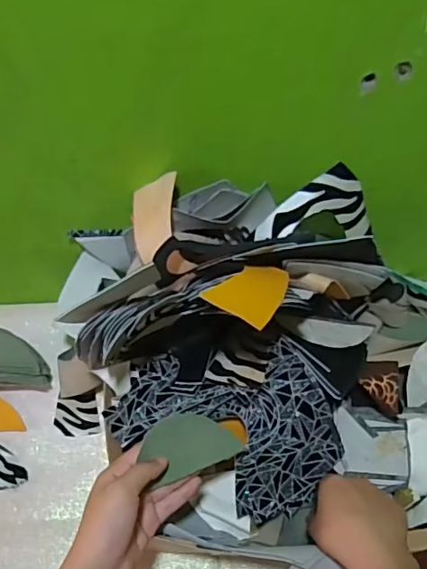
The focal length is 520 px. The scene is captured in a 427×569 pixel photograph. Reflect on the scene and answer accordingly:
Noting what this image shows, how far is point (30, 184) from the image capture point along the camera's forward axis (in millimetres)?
527

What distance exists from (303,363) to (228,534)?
17.5 centimetres

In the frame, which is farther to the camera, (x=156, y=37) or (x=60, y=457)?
(x=60, y=457)

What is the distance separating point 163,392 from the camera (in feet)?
1.538

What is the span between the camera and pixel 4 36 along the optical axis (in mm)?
446

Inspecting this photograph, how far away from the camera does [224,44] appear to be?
1.619 ft

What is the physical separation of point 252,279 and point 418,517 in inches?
10.24

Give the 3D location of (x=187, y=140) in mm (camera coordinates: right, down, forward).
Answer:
(-26, -122, 528)

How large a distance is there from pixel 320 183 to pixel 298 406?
0.681ft

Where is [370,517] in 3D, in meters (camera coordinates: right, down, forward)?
(0.119, 0.175, 0.370)

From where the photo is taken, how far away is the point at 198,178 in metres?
0.546

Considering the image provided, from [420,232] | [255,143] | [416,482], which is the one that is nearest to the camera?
[416,482]

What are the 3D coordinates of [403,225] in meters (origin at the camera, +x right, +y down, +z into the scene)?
(0.204, -0.053, 0.619)

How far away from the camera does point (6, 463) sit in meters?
0.525

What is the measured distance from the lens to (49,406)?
0.572 meters

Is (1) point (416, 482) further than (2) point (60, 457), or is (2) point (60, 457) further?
(2) point (60, 457)

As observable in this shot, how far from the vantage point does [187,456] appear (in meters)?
0.412

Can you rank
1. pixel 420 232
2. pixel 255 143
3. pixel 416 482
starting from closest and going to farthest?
pixel 416 482 < pixel 255 143 < pixel 420 232

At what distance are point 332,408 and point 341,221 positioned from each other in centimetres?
17.9

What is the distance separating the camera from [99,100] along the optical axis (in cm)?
49.3

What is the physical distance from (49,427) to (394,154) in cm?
44.4

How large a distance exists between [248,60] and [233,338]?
9.05 inches
